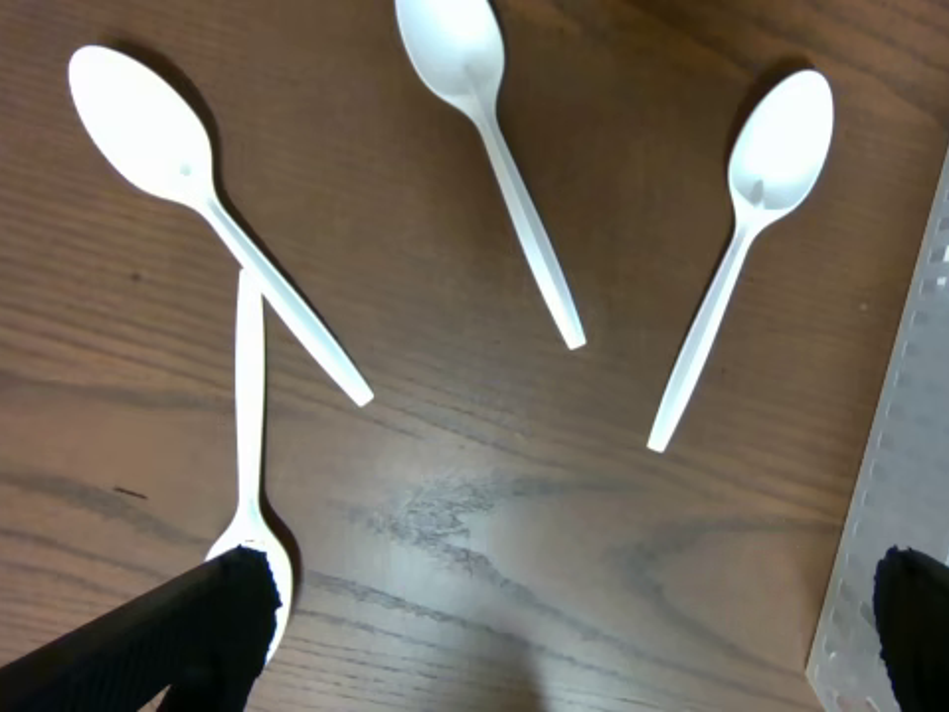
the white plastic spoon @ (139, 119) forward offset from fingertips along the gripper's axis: 8 in
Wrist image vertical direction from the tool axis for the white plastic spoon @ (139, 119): up
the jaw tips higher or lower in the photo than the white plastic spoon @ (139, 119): lower
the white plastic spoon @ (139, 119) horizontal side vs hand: left
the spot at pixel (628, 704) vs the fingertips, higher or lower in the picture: lower
